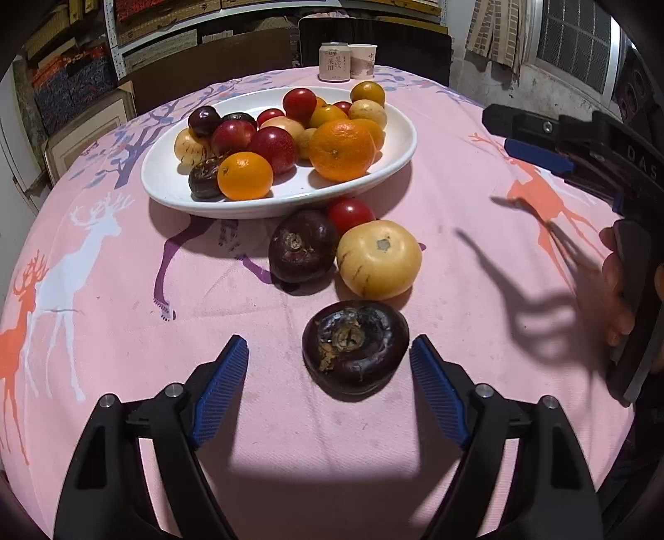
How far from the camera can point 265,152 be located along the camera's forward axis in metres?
0.17

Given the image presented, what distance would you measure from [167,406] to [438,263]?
0.511 ft

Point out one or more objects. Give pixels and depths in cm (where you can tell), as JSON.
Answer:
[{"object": "yellow fruit", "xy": [379, 259], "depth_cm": 11.5}, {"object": "small red tomato", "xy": [351, 212], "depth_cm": 14.0}, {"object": "white plate", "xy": [399, 145]}, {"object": "dark wrinkled fruit", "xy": [355, 347], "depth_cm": 10.1}]

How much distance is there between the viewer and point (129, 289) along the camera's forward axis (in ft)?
0.45

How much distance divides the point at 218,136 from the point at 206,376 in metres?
0.18

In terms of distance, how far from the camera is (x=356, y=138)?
0.497 feet

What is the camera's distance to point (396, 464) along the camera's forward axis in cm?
8.6

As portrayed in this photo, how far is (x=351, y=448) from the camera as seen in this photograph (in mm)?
92

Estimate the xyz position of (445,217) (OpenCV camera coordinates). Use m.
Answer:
(0.088, -0.042, 0.173)

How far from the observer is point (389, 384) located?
108mm

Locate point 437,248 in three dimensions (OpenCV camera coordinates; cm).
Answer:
(7.2, -1.6, 15.5)

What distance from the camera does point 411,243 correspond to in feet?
0.39

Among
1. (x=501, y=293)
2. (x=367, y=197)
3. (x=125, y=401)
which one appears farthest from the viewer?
(x=367, y=197)

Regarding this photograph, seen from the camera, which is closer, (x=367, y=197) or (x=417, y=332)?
(x=417, y=332)

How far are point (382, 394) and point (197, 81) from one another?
1408 millimetres

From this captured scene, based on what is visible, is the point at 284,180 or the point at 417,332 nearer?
the point at 417,332

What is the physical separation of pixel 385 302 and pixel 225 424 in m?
0.10

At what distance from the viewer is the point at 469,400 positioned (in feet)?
0.22
